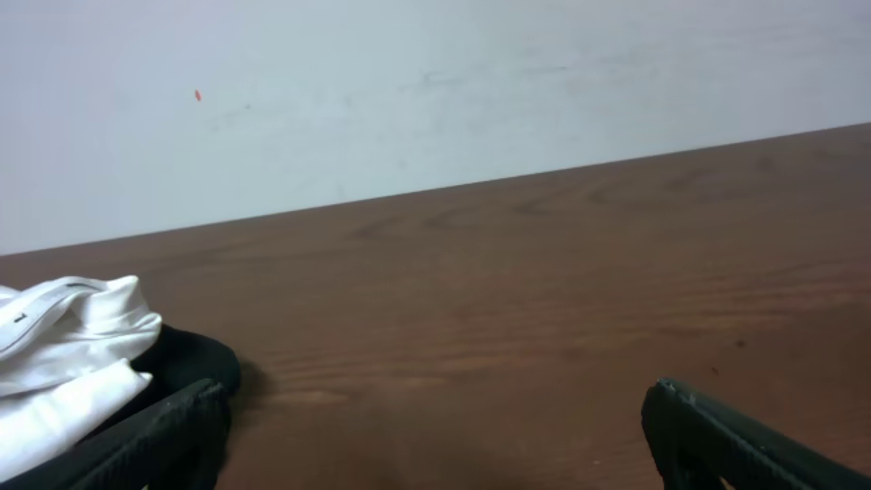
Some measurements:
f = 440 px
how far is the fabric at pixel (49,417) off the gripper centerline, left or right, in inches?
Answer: Left by 6.3 inches
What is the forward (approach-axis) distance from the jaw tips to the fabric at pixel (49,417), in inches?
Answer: 2.3 inches
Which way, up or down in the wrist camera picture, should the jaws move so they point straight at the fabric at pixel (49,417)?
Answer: Down
